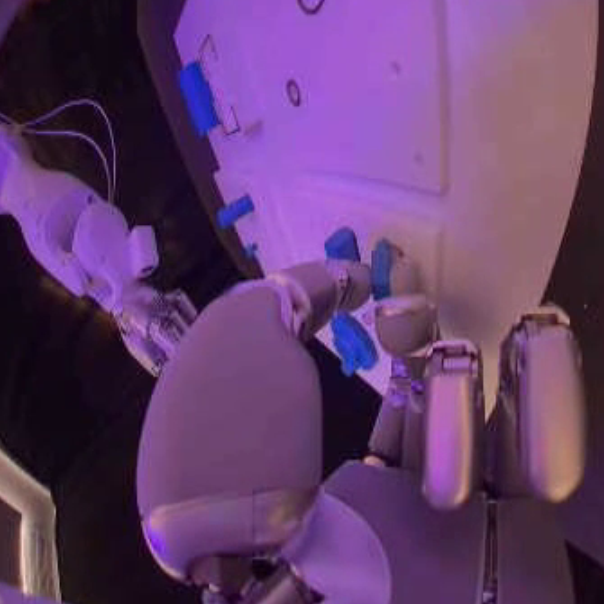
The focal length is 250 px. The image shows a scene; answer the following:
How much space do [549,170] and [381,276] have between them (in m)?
0.085

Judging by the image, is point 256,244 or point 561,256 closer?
point 561,256

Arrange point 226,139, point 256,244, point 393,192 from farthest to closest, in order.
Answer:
point 256,244 > point 226,139 > point 393,192

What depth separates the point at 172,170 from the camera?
562 millimetres

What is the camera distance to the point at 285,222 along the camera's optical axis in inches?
8.91

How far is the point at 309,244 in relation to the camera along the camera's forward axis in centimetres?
21.0

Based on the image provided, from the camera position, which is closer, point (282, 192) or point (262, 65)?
point (262, 65)

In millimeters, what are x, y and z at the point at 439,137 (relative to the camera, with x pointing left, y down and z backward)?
(-49, -51, -74)

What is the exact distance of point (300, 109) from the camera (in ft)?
0.420

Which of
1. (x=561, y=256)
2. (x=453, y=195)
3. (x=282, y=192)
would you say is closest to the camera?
(x=561, y=256)

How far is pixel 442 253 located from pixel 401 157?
4.2 centimetres

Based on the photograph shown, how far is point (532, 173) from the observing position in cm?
5.3

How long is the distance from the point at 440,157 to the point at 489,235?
3.3 cm

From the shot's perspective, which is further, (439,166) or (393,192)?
(393,192)

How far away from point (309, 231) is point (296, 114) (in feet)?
0.261

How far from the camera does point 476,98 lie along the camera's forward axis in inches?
2.29

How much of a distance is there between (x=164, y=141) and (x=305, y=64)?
0.573 meters

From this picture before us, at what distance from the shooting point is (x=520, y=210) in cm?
6.3

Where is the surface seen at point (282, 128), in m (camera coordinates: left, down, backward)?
(0.017, -0.095, -0.156)

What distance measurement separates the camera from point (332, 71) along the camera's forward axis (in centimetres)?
9.5

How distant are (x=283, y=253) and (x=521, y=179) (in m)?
0.230

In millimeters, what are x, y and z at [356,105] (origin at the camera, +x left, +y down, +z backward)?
(-21, -72, -96)

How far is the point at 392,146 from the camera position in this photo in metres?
0.092
